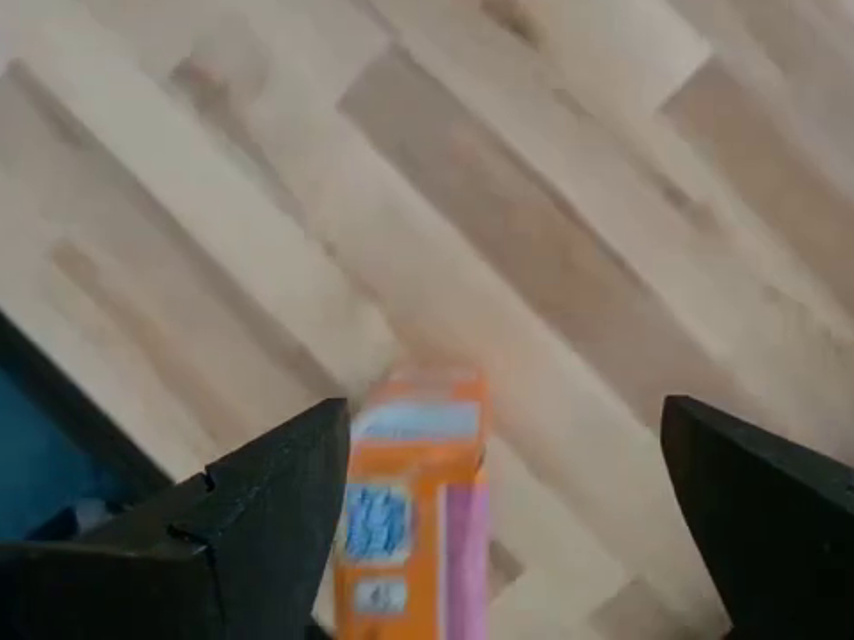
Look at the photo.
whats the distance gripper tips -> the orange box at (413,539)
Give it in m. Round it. Looks like 0.06 metres.
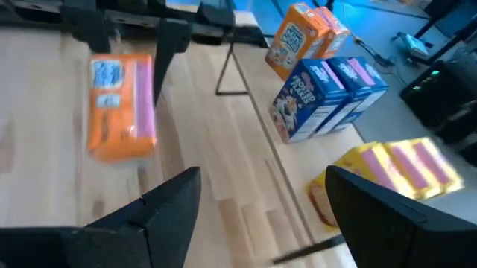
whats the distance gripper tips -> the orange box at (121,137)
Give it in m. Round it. Looks like 0.10 metres.
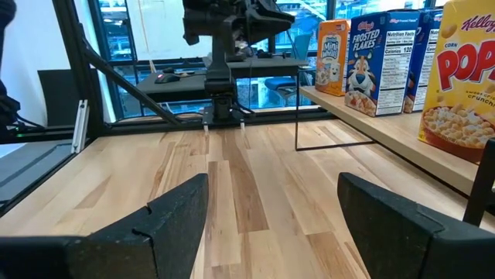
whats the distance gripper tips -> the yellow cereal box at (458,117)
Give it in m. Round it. Looks like 0.19 metres.
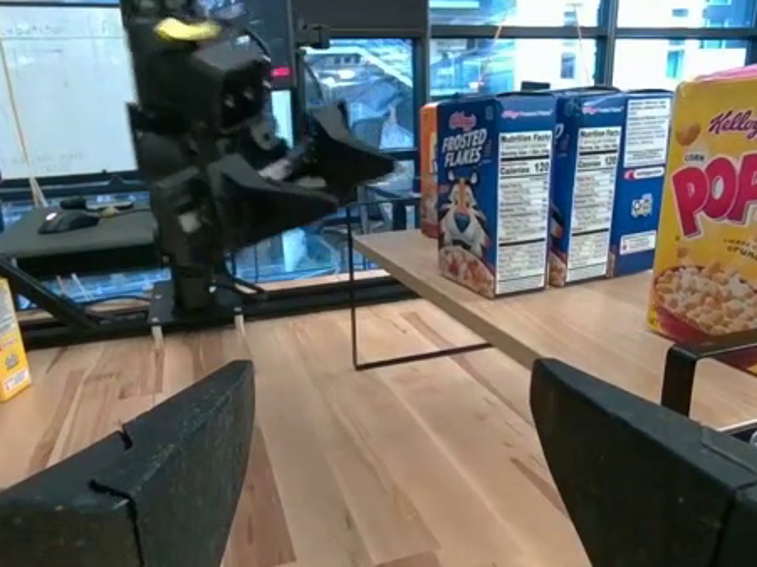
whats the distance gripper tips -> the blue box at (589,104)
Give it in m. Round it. Looks like 0.29 metres.
